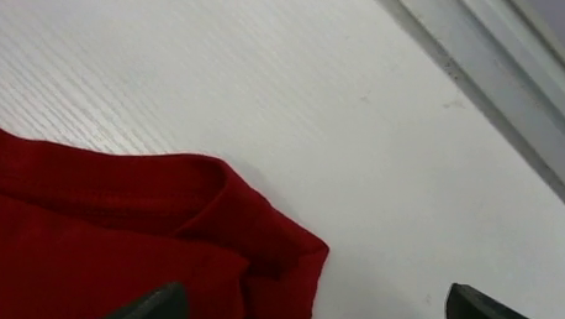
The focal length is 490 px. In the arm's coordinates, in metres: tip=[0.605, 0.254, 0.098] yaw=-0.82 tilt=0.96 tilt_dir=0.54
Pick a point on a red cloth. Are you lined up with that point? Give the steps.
Red cloth: at (62, 233)
Going straight down, the gripper lands at: (273, 285)
Error right in the picture ≈ -0.087 m
Error up in the picture ≈ 0.022 m
Picture right, in the arm's axes = (cos(yaw), sin(yaw)) = (cos(-0.82), sin(-0.82)) = (0.682, -0.731)
Picture up, in the arm's axes = (-sin(yaw), cos(yaw)) = (0.731, 0.682)
Move = error right × picture right + error up × picture up = -0.087 × (0.682, -0.731) + 0.022 × (0.731, 0.682) = (-0.043, 0.079) m
Goal = tip + move = (0.605, 0.254) + (-0.043, 0.079) = (0.562, 0.333) m
Distance to move = √((-0.043)² + 0.079²) = 0.090 m
Lined up (within 0.02 m)? 0.090 ≥ 0.02, so no
